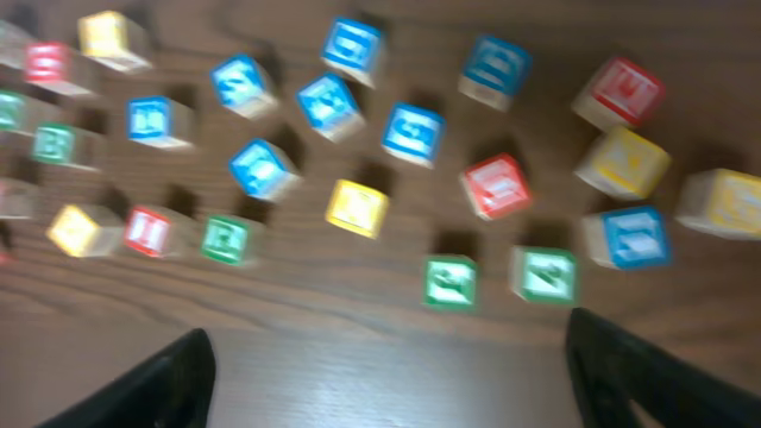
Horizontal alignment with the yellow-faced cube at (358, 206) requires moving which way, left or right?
Left

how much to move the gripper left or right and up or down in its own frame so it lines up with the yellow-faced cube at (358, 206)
Left 1.3cm, then down 3.0cm

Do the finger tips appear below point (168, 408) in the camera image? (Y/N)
N

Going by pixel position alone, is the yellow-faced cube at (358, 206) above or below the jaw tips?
Above

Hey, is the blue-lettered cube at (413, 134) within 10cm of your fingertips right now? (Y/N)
N

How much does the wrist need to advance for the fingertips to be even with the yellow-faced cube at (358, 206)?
Around 15.9cm

